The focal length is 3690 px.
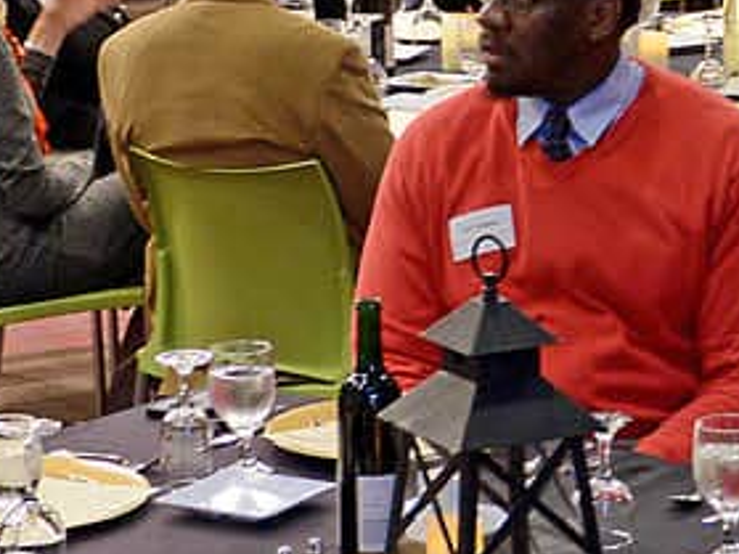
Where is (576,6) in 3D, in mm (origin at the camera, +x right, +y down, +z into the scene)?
(252, -329, 4482)

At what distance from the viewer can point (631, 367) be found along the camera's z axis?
456cm

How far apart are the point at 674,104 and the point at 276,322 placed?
1203 millimetres

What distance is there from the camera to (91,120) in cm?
727

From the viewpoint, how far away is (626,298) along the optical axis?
4.56 meters

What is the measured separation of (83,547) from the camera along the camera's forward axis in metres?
3.69

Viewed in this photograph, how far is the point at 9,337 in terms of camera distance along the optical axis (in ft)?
25.8

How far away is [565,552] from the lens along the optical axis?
355cm

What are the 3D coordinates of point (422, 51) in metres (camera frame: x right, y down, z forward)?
(0.11, -0.45, 7.41)

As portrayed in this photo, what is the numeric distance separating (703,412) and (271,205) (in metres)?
1.25

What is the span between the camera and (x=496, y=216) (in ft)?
15.1

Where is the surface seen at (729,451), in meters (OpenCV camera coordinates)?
(0.34, 0.17, 3.48)

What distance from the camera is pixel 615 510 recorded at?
3663mm

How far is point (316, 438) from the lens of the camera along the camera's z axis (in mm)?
4041
